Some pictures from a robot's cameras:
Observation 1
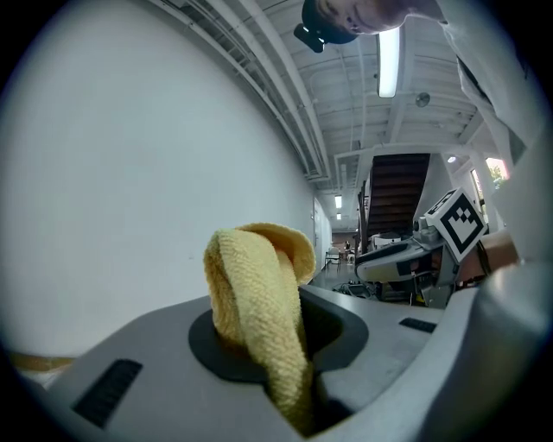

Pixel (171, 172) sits 0.49 metres from the camera.
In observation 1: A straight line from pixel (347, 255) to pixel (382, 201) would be 2.96 metres long.
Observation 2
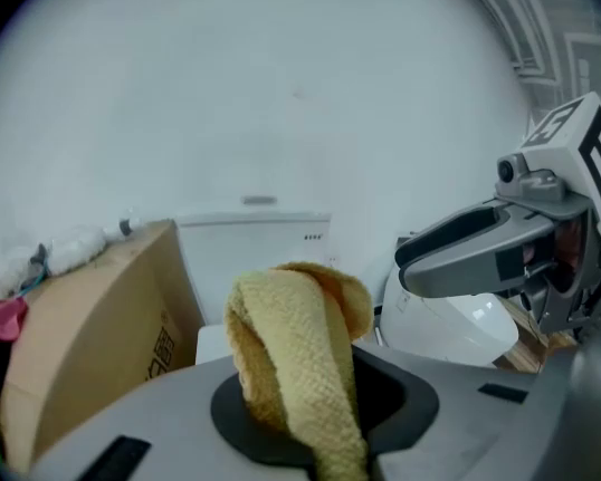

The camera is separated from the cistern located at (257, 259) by 0.41 metres.
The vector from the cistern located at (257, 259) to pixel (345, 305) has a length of 0.35 metres.
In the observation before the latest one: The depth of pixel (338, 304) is 0.06 metres.
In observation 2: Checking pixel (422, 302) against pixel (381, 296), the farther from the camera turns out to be pixel (381, 296).
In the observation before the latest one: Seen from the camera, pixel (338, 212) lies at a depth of 4.16 metres.
